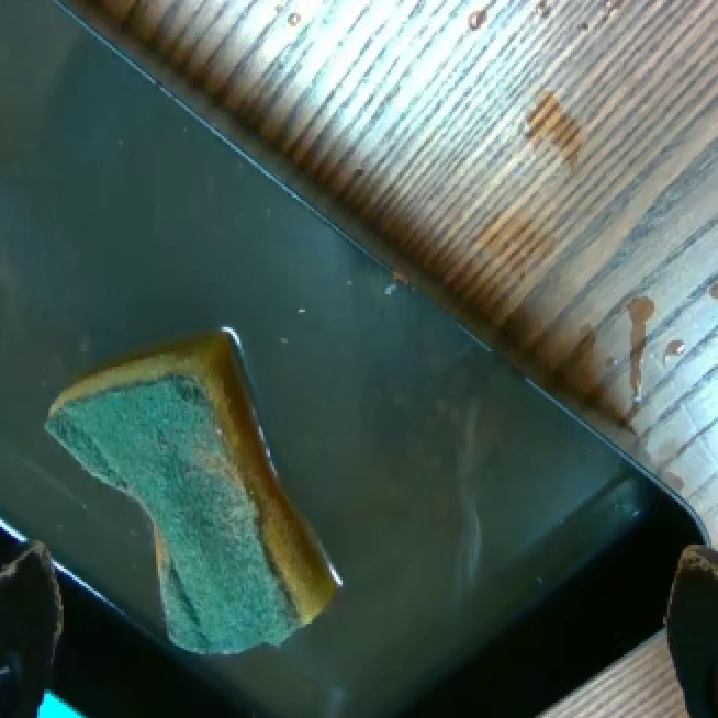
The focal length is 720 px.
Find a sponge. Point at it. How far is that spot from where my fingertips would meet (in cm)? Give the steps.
Where the fingertips would meet: pixel (358, 583), depth ≈ 9.5 cm
Sponge: pixel (154, 424), depth ≈ 20.2 cm
Forward = object depth − fingertip depth = 20.2 − 9.5 = 10.7 cm
Right of the fingertips ≈ -5.8 cm
Down from the fingertips ≈ -0.6 cm
Distance = √(forward² + right² + down²) = √(10.7² + (-5.8)² + (-0.6)²) = 12.2 cm
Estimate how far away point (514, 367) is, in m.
0.192
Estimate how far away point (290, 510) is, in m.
0.224
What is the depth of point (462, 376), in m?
0.205
